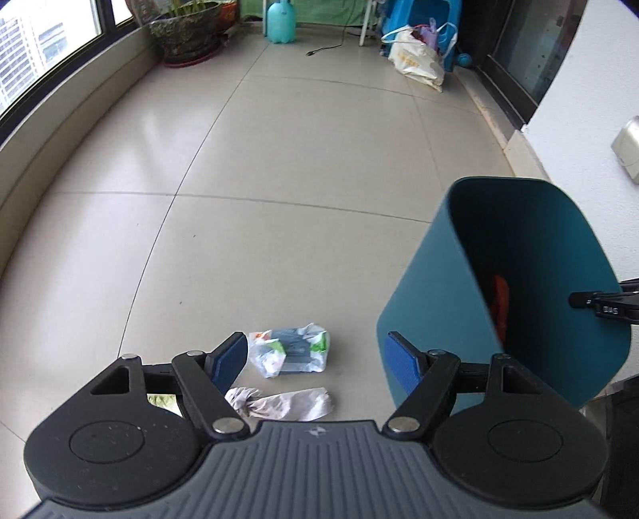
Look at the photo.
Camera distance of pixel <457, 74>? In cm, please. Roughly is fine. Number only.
100
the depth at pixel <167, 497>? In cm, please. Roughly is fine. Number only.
3
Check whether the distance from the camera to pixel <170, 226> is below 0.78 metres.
Yes
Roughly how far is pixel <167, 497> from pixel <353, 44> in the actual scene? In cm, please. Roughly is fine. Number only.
150
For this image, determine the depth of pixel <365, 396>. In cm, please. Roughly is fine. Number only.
40
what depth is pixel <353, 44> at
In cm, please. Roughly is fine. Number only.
108
